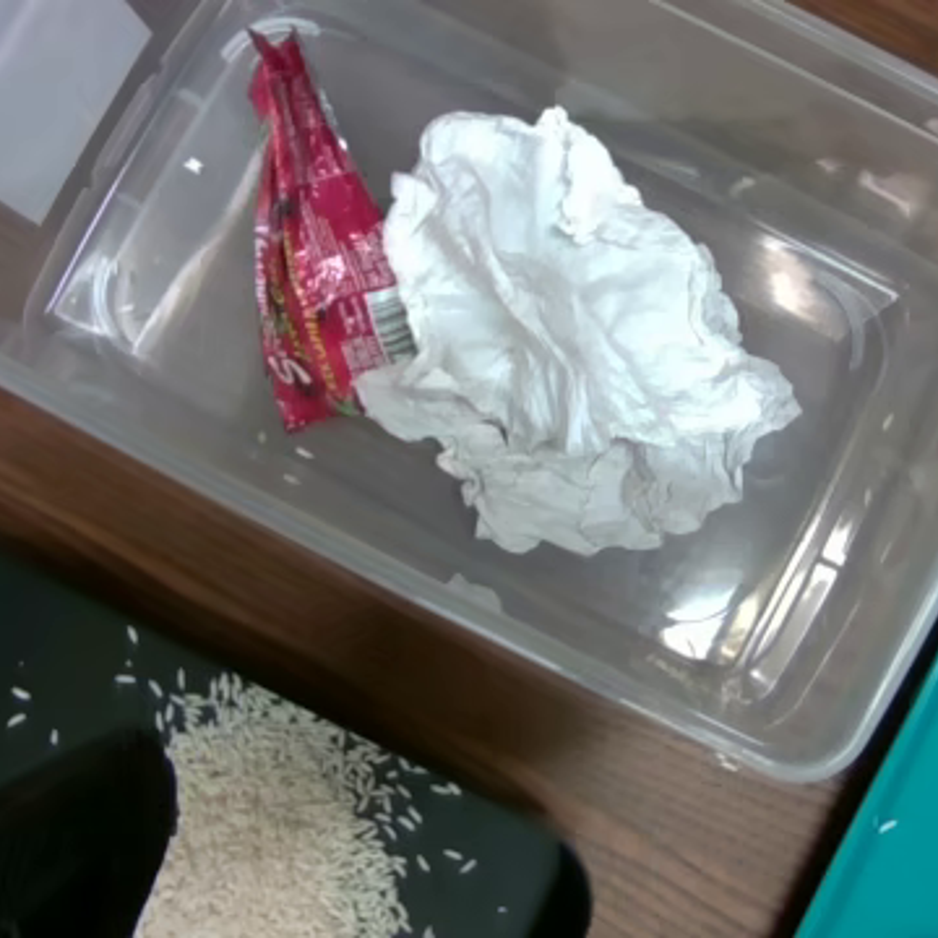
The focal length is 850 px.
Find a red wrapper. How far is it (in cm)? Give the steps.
Location: (329, 308)
Opposite edges: (256, 235), (375, 206)
Span in pixels = √((375 − 256)² + (235 − 206)²) = 122 px
Physical span ≈ 4.3 cm
Distance from the camera = focal length × physical span ÷ span in pixels = 850 × 4.3 ÷ 122 = 30.0 cm
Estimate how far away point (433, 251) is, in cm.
30.0
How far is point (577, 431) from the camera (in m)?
0.279
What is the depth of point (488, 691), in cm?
31.4
